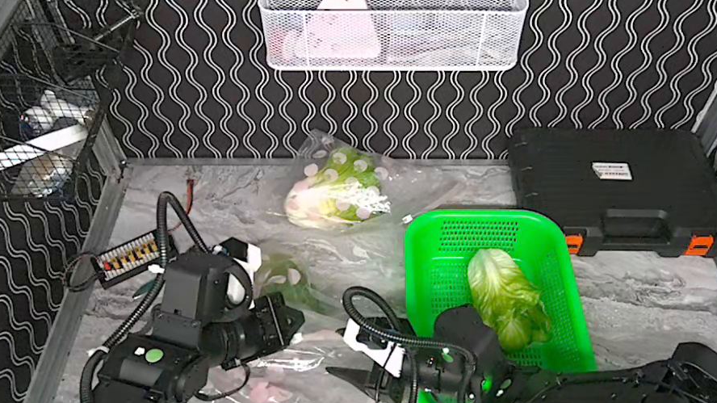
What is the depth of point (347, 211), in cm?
108.9
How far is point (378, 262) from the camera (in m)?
1.081
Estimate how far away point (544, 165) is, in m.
1.136
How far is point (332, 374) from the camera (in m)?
0.792
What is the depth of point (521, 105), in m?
1.174
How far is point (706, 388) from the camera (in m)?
0.532
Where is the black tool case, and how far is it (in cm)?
(611, 191), 110.4 cm
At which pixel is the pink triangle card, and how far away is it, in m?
(342, 27), 0.881 m
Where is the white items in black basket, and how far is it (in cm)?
(52, 131), 76.5 cm
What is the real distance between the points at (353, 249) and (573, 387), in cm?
55.9
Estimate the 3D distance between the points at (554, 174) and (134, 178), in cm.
82.6
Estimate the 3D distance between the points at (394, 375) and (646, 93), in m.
0.776
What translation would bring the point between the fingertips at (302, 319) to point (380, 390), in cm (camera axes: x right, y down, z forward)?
10.3, 7.7, -6.1
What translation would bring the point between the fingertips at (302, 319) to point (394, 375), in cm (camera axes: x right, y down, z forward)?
11.9, 5.9, -6.1
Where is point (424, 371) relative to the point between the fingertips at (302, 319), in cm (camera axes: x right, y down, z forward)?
15.6, 5.5, -6.0
